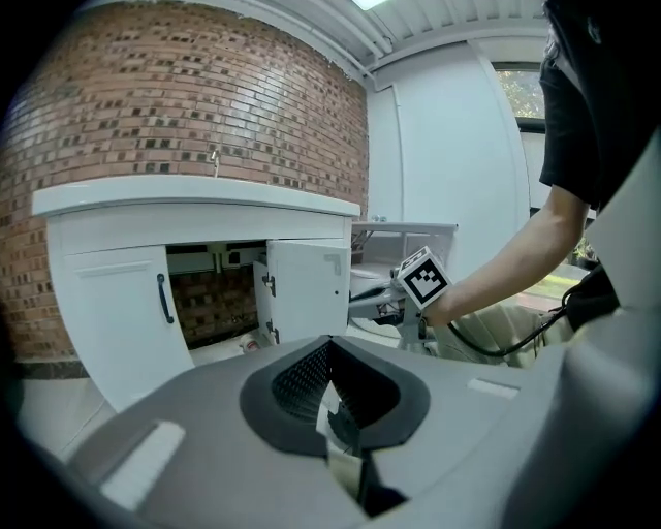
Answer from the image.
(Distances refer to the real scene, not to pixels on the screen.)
1. Judging from the image, how far is pixel (457, 190) from pixel (225, 273)?
1.735 metres
2. Pixel (376, 229) from pixel (372, 360), distance?
1.081 metres
3. In terms of depth, which comes first from the camera: pixel (372, 335) or pixel (230, 241)?
pixel (230, 241)
4. What is the depth value of pixel (225, 273)?
0.724 metres
5. Report the depth value at pixel (457, 190).
1.009 metres
